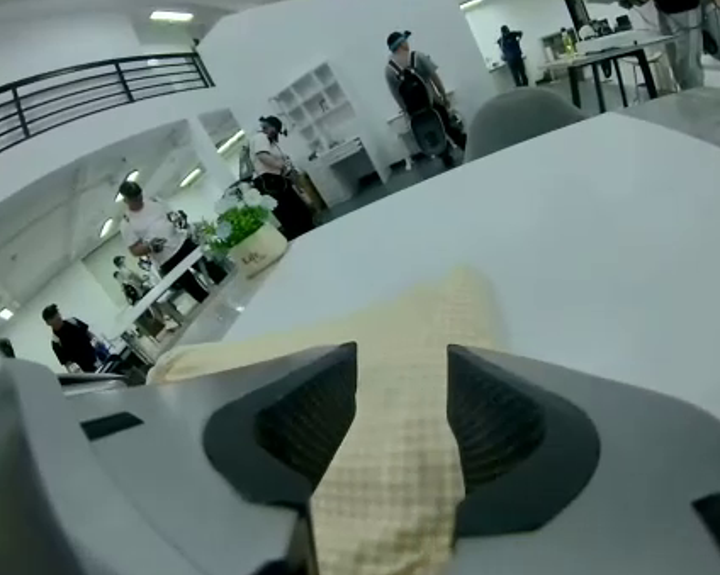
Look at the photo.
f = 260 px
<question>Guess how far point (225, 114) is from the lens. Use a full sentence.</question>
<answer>The range from the camera to point (225, 114) is 12.3 feet.</answer>
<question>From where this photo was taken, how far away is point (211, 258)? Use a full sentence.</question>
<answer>From the viewpoint of this photo, point (211, 258) is 1.7 feet away.</answer>
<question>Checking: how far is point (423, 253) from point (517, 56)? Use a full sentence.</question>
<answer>As the crow flies, point (423, 253) to point (517, 56) is 19.6 feet.</answer>
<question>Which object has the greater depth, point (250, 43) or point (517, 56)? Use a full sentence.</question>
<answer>For point (250, 43) versus point (517, 56), the deeper object is point (517, 56).</answer>
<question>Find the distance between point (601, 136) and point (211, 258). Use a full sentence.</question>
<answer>Point (601, 136) and point (211, 258) are 2.5 feet apart.</answer>
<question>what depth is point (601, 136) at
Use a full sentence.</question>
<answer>The z-distance from the camera to point (601, 136) is 0.8 feet.</answer>
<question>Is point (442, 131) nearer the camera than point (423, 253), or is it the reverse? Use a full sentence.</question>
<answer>Checking point (442, 131) against point (423, 253), the one with less depth is point (423, 253).</answer>
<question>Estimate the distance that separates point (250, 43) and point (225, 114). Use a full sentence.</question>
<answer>distance from point (250, 43) to point (225, 114) is roughly 4.6 feet</answer>
